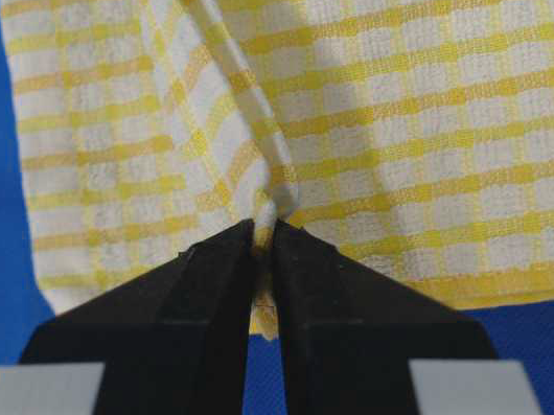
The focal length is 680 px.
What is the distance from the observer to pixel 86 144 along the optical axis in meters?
0.210

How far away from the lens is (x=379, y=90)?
0.199m

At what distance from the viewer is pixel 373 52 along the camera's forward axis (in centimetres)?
20.0

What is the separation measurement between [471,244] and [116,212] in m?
0.105

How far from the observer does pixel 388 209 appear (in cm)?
19.6

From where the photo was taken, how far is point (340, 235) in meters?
0.196

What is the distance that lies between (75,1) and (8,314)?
0.103 metres

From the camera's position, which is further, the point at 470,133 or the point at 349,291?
the point at 470,133

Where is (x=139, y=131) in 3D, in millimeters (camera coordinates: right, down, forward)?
(-42, -23, 207)

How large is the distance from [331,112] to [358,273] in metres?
0.097

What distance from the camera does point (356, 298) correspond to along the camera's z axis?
3.79 inches

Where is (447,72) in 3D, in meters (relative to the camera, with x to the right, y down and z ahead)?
(0.049, -0.039, 0.198)

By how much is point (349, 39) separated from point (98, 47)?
0.079m

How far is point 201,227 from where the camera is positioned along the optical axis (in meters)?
0.195

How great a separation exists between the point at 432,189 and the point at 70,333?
0.135 metres

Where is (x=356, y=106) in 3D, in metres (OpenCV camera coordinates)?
(0.023, -0.030, 0.199)

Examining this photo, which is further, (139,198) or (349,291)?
(139,198)

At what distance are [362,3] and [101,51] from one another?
82mm

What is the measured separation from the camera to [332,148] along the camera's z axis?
7.81 inches

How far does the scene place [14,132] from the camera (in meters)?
0.229

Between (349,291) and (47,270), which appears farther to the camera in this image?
(47,270)
